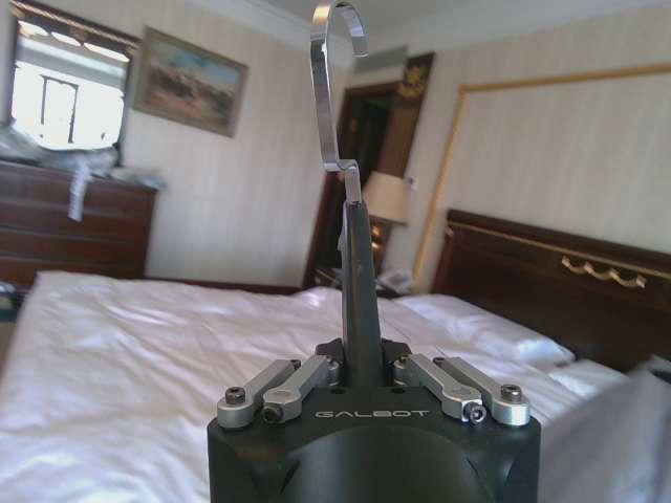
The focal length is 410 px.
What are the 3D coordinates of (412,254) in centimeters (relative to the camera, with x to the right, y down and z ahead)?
(54.5, -2.3, 298.7)

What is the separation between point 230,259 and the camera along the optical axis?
3883 mm

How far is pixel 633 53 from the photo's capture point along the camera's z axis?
1.914 m

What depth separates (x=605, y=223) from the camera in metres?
1.933

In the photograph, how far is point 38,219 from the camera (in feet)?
8.584

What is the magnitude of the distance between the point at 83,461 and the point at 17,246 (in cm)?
253.4

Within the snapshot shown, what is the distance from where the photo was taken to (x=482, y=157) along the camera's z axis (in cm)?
256.6

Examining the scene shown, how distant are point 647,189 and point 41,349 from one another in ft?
7.550

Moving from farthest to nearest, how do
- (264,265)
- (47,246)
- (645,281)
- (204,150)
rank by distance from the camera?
(264,265), (204,150), (47,246), (645,281)

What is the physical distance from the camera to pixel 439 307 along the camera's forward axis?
7.273 feet

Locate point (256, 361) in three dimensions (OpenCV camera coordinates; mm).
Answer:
(-239, 307, 1222)

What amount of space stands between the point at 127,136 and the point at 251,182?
106.8 cm

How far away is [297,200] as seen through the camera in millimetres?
4085

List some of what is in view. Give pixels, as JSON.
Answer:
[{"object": "clothes hanger", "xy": [356, 284]}, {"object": "silver hook", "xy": [327, 85]}]

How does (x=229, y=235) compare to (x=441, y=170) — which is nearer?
(x=441, y=170)

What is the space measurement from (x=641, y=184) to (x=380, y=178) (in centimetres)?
151.8

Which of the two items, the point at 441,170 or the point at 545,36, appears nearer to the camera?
the point at 545,36

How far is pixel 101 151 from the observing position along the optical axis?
109.65 inches
